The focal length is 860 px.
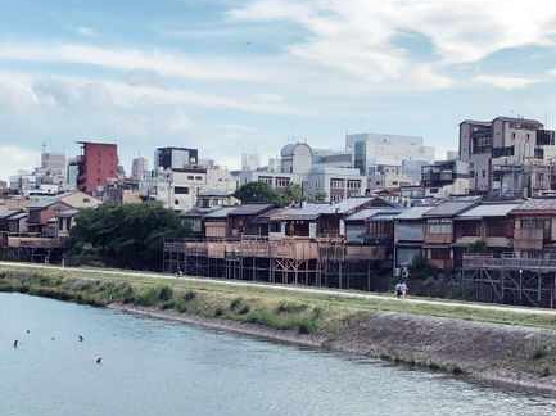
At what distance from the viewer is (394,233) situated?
67.3m

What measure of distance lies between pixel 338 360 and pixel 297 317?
27.8ft

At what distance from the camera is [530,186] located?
232ft

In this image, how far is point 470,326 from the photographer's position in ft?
135

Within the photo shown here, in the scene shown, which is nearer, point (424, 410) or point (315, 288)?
point (424, 410)

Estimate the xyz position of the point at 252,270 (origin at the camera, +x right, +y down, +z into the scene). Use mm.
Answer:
(-2237, 5445, 74922)

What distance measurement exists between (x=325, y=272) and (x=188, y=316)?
15.0 meters

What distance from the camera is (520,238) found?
2239 inches

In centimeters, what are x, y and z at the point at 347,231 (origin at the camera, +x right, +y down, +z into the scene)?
(589, 202, 7269)

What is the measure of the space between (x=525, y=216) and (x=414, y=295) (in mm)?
9344

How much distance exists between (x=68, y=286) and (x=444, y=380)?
45.3 metres

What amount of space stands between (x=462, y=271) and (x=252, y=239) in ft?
71.5

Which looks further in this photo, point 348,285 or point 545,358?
point 348,285

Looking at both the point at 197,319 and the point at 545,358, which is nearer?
the point at 545,358

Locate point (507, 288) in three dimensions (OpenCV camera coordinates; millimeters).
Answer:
(14393, 5024, 53168)

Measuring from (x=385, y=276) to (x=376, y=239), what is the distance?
3512mm

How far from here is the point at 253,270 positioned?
73.9 m

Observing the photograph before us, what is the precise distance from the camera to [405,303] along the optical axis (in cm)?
5066

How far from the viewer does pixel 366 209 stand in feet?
243

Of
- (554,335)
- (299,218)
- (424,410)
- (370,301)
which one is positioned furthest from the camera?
(299,218)

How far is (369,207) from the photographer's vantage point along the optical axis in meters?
75.3

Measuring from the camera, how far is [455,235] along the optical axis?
61835mm

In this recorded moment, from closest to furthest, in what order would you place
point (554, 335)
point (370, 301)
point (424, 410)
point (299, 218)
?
point (424, 410)
point (554, 335)
point (370, 301)
point (299, 218)
